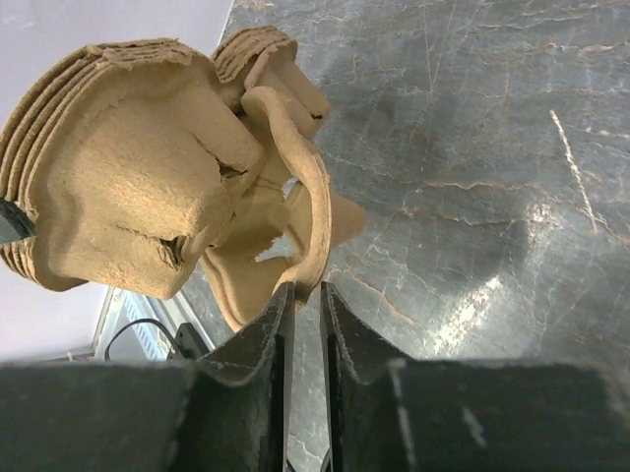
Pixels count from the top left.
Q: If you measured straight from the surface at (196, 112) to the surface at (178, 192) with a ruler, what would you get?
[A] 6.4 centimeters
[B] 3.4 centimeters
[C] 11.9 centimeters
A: B
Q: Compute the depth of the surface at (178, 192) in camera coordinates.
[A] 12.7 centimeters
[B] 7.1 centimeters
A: A
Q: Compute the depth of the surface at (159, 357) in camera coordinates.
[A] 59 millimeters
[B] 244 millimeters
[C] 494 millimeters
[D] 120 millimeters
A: C
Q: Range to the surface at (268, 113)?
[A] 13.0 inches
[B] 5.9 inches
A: B
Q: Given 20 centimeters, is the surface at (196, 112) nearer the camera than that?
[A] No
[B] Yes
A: B
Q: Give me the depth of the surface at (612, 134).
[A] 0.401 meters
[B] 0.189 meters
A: B
